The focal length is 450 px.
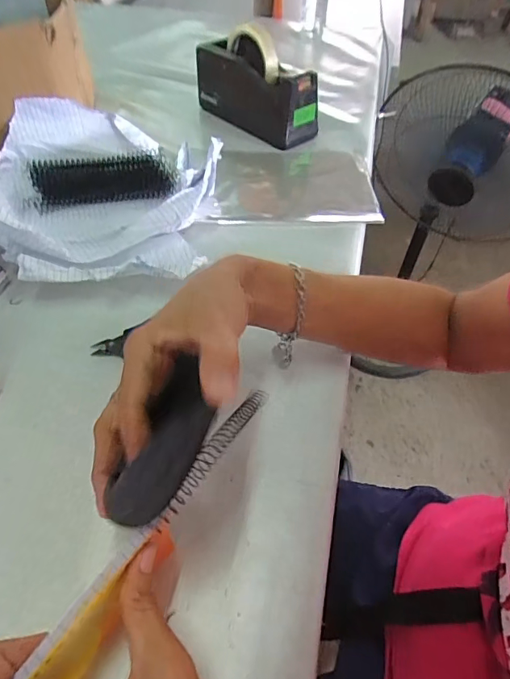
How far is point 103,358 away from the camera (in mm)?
400

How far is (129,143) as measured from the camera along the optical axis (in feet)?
1.93

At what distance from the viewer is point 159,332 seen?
0.849 ft

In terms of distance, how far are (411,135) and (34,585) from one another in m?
0.91

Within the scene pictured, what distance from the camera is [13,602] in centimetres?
28.6

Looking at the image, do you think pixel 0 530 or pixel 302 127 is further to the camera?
pixel 302 127

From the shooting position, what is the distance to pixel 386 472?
3.836ft

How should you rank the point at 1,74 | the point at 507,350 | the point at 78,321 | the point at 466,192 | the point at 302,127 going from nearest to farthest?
the point at 507,350, the point at 78,321, the point at 1,74, the point at 302,127, the point at 466,192

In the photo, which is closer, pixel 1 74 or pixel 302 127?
pixel 1 74

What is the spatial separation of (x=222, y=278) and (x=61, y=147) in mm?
424

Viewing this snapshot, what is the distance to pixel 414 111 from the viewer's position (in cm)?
83.3

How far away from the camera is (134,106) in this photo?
28.95 inches

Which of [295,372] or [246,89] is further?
[246,89]

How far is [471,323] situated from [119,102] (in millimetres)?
658

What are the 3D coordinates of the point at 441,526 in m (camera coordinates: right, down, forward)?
(0.176, 0.177, 0.426)

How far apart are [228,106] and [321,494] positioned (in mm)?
595

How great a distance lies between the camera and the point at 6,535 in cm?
31.1

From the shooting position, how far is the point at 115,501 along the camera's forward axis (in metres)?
0.23

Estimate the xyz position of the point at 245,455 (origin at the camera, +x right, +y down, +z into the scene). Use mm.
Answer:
(-7, 88, 343)

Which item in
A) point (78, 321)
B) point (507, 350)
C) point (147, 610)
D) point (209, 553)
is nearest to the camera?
point (147, 610)

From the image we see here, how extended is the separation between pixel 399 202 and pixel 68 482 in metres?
1.02

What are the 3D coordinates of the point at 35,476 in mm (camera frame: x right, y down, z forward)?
(-164, 103, 336)

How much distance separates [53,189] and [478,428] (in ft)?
3.86
